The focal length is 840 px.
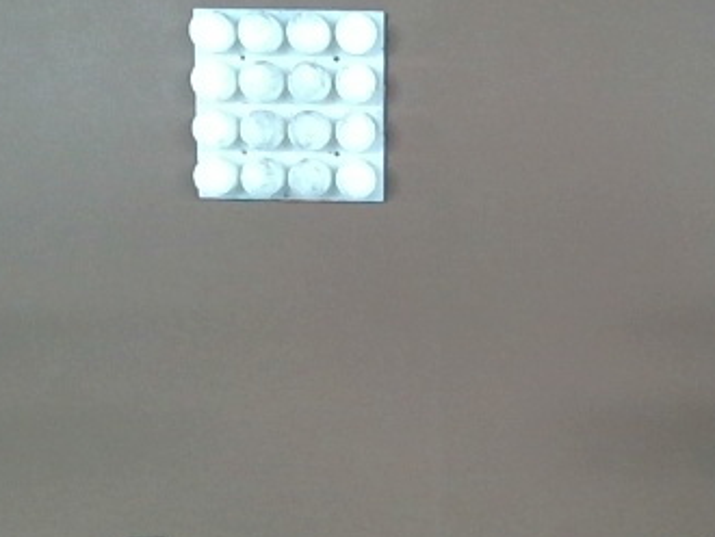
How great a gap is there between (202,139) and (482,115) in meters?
0.190

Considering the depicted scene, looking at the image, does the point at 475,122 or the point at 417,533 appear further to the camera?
the point at 417,533

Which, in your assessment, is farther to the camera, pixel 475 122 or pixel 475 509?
pixel 475 509

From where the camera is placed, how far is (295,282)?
1.984ft

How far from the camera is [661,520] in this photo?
1.936ft

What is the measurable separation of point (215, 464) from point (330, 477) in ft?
0.279

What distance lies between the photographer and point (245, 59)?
1.881 feet

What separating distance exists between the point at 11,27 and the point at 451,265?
0.342 meters

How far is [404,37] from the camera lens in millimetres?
564

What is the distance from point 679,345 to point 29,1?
507 millimetres

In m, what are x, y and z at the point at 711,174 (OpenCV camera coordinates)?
(0.241, -0.065, 0.545)

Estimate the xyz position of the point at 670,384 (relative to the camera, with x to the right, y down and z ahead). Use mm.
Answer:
(222, 83, 573)

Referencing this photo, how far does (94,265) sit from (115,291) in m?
0.024

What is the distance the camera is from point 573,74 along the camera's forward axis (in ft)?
1.802

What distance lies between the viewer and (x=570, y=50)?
547 millimetres

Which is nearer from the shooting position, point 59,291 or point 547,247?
point 547,247

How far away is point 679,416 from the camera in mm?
576

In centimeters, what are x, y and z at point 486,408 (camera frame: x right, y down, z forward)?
(9.3, 10.0, 59.7)

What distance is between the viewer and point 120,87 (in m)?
0.601

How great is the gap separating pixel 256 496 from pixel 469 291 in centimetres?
22.1

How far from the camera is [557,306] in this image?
0.577 metres
